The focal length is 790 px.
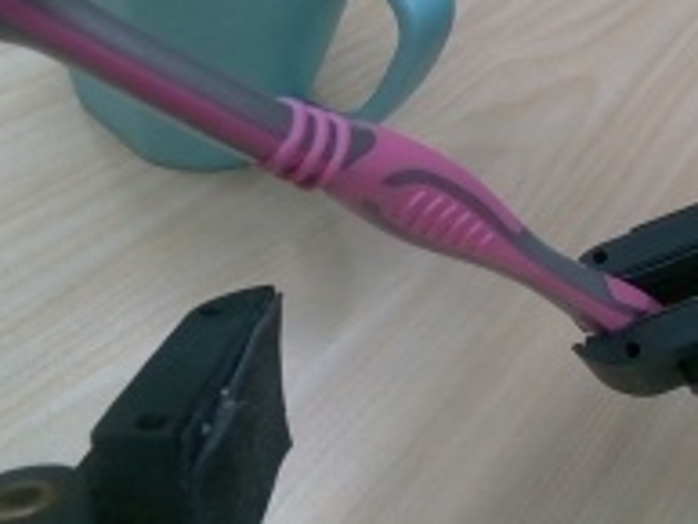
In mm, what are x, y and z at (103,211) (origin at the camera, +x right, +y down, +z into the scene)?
(-69, -14, 229)

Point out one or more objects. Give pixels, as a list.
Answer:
- toothbrush (381, 175)

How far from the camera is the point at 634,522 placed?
8.38 inches

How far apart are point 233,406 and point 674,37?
31.8 cm

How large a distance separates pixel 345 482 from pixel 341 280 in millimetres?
61

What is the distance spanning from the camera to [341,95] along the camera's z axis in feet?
0.89

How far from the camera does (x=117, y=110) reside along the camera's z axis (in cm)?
22.6

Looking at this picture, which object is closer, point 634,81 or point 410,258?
point 410,258

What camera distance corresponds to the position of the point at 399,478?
205 mm

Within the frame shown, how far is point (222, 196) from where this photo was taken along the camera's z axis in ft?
0.79

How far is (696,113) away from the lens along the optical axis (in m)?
0.31

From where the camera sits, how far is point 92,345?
0.21 metres

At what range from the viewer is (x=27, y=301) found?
21.0 centimetres

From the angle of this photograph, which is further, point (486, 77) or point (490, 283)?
point (486, 77)

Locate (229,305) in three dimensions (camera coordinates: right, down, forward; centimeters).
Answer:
(-1.4, 0.5, 9.8)

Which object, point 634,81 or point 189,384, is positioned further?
point 634,81

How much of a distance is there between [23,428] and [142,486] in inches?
5.37

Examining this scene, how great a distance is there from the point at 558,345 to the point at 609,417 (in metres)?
0.03
